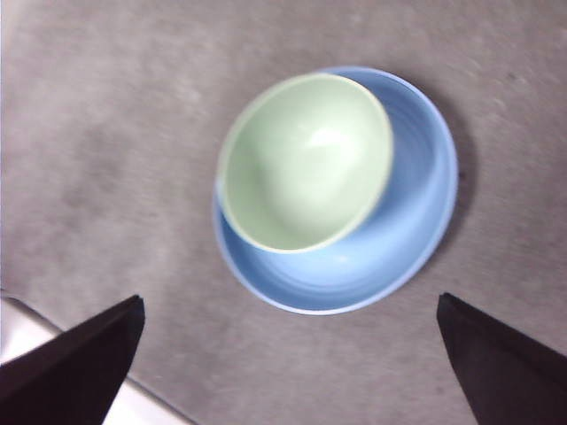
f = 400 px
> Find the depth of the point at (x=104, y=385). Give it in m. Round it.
0.10 m
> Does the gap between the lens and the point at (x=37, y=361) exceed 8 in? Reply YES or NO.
NO
